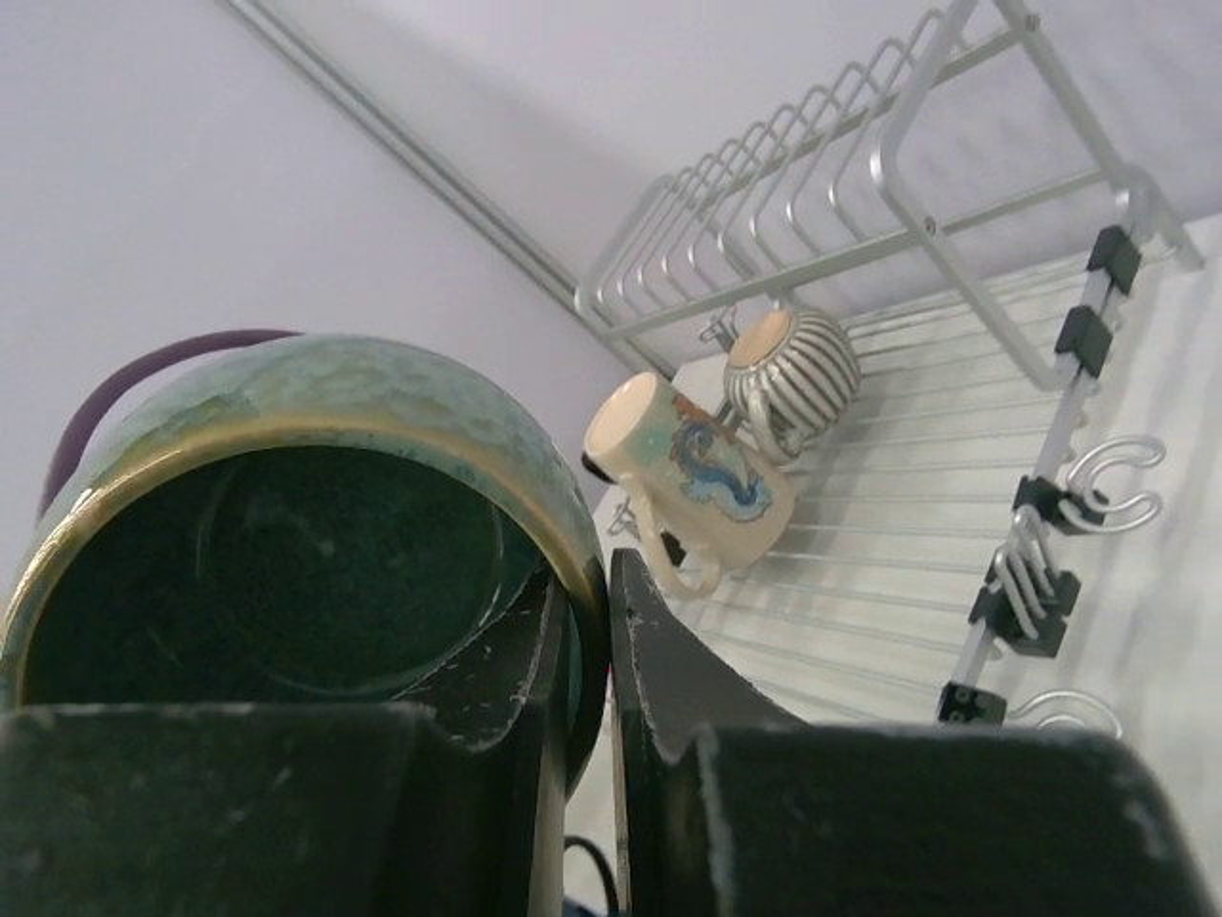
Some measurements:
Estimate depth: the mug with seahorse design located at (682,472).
approx. 0.508 metres
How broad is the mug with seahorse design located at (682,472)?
approx. 0.092 metres
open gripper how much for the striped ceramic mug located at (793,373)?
approx. 0.101 metres
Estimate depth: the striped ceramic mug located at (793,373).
approx. 0.547 metres
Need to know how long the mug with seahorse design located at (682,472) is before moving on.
approx. 0.153 metres
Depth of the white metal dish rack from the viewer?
approx. 0.490 metres
